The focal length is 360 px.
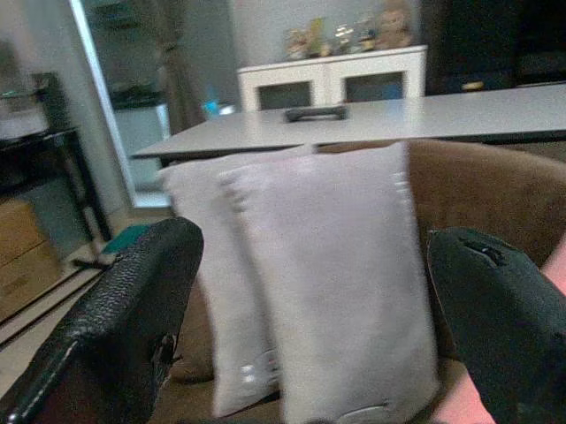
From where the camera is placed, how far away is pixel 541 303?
6.2cm

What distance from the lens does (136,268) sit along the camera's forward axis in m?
0.07

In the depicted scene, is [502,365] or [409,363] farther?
[409,363]

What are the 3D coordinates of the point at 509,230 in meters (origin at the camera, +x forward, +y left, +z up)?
(0.572, -0.360, -0.029)

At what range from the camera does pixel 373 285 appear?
0.46 m

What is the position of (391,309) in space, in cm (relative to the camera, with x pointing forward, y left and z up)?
(46.8, -13.9, -12.7)

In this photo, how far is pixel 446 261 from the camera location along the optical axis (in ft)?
0.29

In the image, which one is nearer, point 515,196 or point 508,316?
point 508,316

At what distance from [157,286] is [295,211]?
1.283ft

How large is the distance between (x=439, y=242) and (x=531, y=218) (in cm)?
57.7

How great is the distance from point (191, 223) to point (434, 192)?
2.077 ft

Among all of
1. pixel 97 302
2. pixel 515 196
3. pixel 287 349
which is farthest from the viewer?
pixel 515 196

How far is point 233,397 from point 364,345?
0.25 meters

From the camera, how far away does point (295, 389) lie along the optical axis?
1.556 ft

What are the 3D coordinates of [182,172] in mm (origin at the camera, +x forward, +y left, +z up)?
(553, 156, 61)

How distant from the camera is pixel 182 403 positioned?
632mm

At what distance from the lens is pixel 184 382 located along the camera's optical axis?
67.6 centimetres

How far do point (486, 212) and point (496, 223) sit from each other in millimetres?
24

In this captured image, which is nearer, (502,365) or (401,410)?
(502,365)

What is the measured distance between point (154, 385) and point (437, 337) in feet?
2.27

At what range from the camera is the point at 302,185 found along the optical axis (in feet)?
1.52

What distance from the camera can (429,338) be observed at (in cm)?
51.9

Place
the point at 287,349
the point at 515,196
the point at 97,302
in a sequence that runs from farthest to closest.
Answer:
the point at 515,196
the point at 287,349
the point at 97,302
